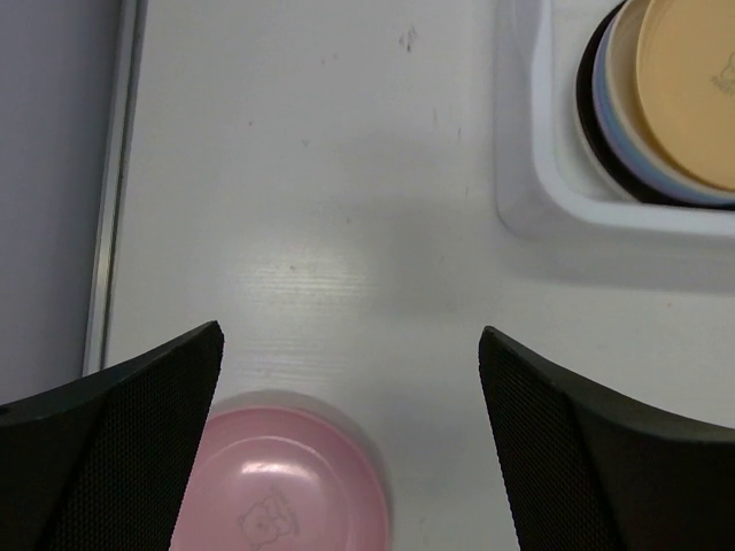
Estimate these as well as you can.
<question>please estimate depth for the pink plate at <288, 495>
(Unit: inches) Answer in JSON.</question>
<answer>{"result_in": 14.4}</answer>
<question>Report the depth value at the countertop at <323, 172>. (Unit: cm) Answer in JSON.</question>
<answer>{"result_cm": 40.3}</answer>
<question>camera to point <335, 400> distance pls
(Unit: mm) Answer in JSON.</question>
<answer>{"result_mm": 382}</answer>
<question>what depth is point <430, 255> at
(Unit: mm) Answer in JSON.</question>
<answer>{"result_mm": 400}</answer>
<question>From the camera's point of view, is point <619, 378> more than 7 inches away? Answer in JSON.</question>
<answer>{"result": true}</answer>
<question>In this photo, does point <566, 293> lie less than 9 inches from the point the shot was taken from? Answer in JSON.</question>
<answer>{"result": false}</answer>
